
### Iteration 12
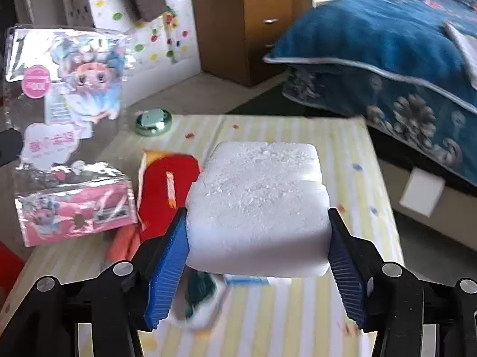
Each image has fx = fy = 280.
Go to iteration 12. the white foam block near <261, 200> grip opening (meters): 0.060

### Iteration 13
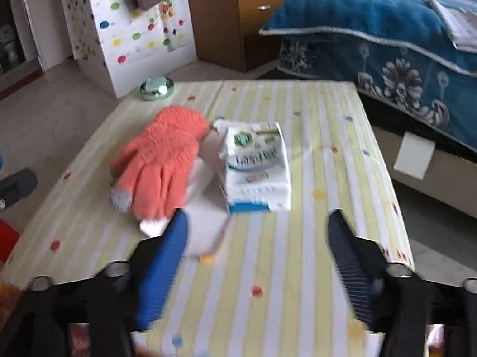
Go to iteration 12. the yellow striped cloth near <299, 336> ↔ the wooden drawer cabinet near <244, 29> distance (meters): 1.358
